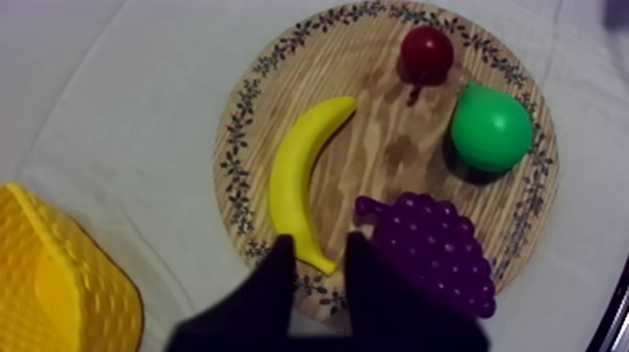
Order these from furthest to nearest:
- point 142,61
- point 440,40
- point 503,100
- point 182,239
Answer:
1. point 142,61
2. point 182,239
3. point 440,40
4. point 503,100

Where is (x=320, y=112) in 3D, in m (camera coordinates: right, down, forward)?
(0.006, -0.058, 0.316)

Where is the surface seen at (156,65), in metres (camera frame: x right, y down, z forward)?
(-0.201, -0.145, 0.415)

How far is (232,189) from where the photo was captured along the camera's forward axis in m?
0.34

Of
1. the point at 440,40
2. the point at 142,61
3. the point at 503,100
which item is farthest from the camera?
the point at 142,61

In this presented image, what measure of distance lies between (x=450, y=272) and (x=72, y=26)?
2.046ft

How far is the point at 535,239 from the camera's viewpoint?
0.27 meters

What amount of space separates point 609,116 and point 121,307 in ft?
1.74

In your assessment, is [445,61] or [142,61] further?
[142,61]

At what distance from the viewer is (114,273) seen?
0.32 meters

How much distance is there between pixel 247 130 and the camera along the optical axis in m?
0.35

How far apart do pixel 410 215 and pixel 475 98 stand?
4.42 inches

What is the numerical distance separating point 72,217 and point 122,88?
181 mm

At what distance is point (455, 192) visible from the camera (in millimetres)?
303

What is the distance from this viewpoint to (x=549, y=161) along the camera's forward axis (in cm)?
28.0

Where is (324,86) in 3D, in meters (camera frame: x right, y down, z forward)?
(0.010, -0.093, 0.357)

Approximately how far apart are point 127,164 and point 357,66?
283 mm

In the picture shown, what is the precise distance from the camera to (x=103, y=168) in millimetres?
394

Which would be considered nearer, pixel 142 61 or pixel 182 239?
pixel 182 239

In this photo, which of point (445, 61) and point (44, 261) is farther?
point (44, 261)

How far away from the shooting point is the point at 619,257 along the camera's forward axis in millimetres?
248

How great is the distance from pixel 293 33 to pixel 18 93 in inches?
18.63

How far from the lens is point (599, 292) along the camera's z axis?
246mm
